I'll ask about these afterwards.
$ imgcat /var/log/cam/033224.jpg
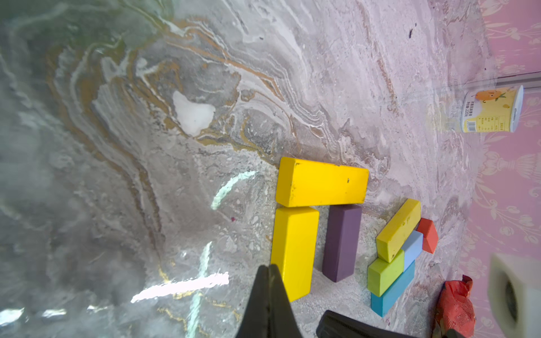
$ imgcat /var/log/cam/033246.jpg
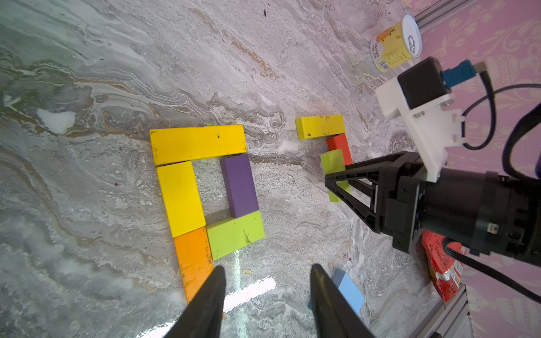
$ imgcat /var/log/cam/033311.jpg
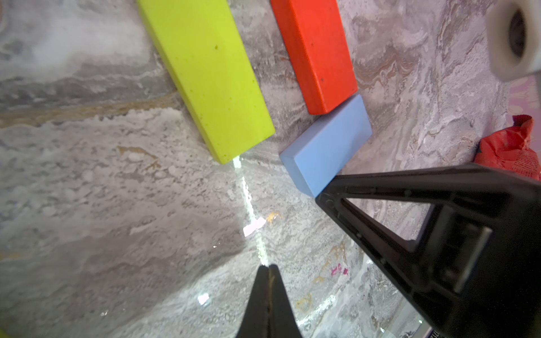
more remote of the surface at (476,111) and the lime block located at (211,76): The surface at (476,111)
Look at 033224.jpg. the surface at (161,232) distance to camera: 9.5 centimetres
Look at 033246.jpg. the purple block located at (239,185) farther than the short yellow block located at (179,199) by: 3.1 centimetres
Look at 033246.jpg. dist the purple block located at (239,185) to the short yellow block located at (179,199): 5.9 centimetres
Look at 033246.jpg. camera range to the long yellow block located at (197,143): 18.6 centimetres
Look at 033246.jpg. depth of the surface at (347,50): 35.5 centimetres
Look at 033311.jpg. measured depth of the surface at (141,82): 7.5 centimetres
